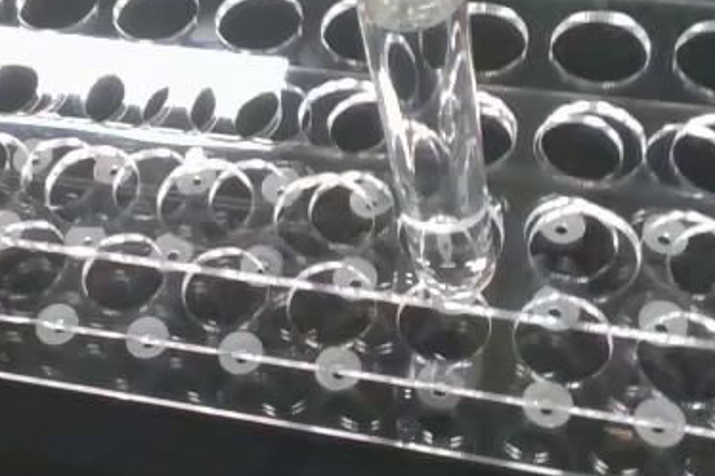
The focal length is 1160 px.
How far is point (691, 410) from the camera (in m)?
0.259
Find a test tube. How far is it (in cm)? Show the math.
Position in the image: (429, 113)
Edge pixels: (377, 100), (475, 88)
Apparent size = √((475 − 377)² + (100 − 88)²) = 99 px
True size ≈ 1.7 cm
Distance = focal length × true size / apparent size = 1160 × 1.7 / 99 = 19.9 cm
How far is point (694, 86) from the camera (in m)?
0.228
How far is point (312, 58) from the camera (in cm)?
25.2
